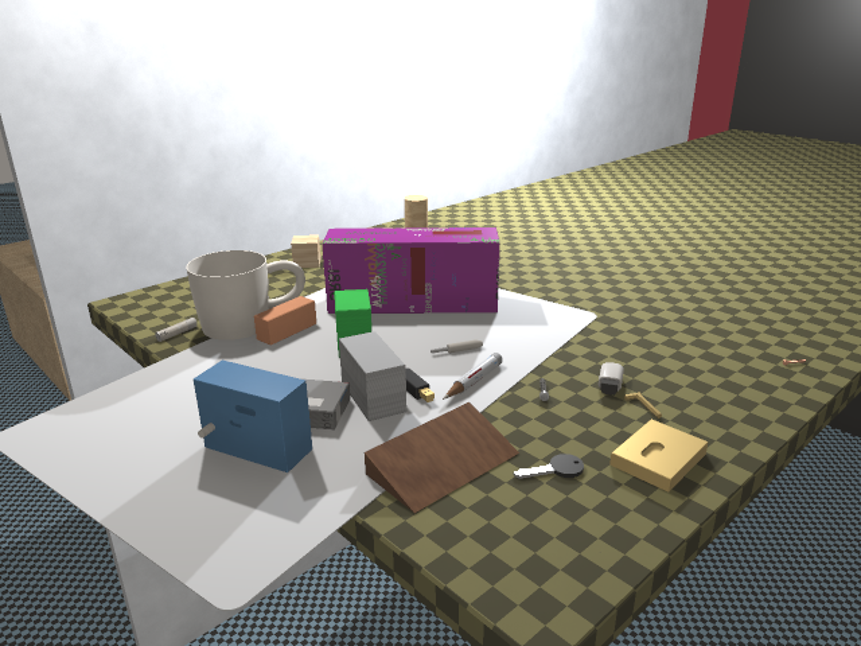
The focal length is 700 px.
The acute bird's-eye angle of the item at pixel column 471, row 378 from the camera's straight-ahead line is 36°.
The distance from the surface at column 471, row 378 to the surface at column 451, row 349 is 0.067 m.
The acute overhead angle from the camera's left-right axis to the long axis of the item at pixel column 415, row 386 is 58°.
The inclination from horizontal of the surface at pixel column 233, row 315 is 84°.
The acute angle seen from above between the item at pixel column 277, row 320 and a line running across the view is 52°.
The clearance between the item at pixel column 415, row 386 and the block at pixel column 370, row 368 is 0.011 m.
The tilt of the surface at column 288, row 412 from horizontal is 90°.
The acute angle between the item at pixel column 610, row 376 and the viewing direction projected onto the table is 18°.
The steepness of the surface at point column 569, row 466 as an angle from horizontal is 2°.
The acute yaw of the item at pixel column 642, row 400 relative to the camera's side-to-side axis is 74°.
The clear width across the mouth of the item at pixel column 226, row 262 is 0.077 m.
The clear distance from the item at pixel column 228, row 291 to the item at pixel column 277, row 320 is 0.008 m.
